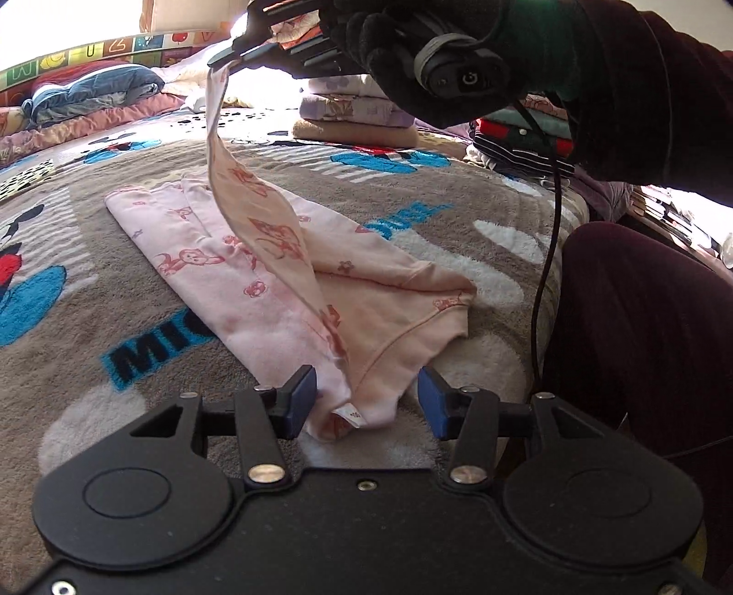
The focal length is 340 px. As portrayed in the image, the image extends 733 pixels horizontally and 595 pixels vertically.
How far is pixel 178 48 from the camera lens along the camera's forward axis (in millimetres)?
1178

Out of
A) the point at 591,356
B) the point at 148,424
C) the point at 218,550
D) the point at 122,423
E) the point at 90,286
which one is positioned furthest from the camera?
the point at 591,356

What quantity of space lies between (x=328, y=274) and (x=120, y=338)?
14.1 cm

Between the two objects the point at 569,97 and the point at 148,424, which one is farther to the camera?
the point at 569,97

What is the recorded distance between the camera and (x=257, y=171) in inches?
16.06

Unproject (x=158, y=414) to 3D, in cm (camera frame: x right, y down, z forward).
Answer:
(-5.6, 3.2, 7.4)

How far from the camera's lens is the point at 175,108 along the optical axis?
0.968 meters

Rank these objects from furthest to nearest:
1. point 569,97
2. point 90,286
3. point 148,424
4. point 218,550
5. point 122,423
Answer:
point 90,286
point 569,97
point 122,423
point 148,424
point 218,550

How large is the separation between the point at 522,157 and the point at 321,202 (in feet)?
1.294

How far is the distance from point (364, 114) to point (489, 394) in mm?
571

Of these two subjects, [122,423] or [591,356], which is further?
[591,356]

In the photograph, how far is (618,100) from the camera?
0.119 metres

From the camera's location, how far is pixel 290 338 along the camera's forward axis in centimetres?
17.7

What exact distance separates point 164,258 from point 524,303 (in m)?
0.272

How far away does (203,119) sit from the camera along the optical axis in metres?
0.766

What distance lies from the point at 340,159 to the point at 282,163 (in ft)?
0.280

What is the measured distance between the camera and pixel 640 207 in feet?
2.196

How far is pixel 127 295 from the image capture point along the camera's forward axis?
0.183 meters

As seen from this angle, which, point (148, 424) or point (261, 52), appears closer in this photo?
point (148, 424)

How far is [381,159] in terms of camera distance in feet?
1.625

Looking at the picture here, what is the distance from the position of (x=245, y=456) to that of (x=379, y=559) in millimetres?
37

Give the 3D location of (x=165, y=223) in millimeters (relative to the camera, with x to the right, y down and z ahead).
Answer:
(-173, -61, 249)

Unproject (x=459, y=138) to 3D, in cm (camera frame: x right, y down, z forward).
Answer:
(22.3, -38.4, 75.9)
